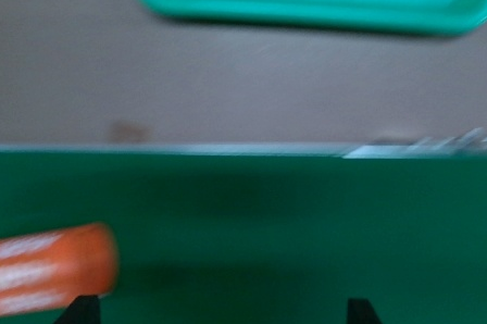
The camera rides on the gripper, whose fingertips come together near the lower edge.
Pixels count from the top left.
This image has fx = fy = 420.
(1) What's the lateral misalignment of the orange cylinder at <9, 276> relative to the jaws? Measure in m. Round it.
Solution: 0.12 metres to the left
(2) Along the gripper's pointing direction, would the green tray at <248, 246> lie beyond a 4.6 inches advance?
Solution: Nope
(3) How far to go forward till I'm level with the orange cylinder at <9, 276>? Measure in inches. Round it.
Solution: 2 inches
